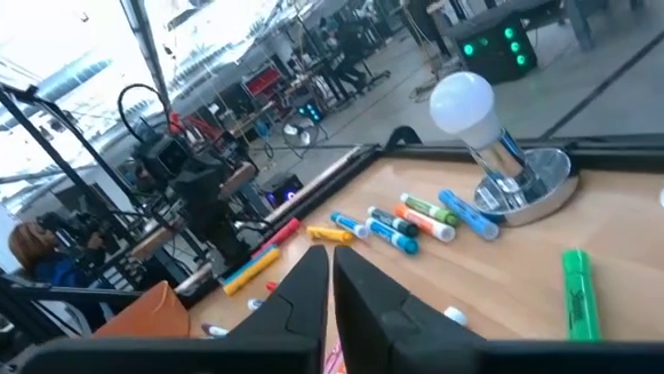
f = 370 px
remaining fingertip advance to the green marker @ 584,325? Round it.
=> 4 inches
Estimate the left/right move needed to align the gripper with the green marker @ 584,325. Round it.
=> right: 6 inches
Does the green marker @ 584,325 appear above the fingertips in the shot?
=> no
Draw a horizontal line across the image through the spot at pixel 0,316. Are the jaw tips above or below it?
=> above
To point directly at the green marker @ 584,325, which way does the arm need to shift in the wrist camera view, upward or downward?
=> down
